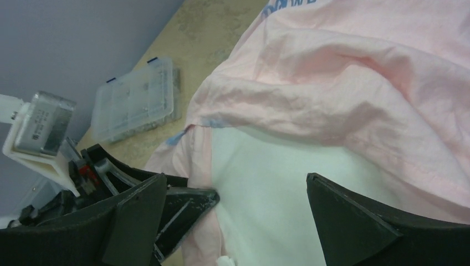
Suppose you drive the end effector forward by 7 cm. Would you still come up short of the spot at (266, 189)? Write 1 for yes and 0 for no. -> 0
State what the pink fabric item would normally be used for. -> It looks like a garment or cloth, so it would normally be worn or used as a covering.
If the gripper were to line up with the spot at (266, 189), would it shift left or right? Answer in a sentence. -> The answer is right.
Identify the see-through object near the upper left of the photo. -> It is a clear plastic storage case with a lid.
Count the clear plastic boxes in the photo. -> One.
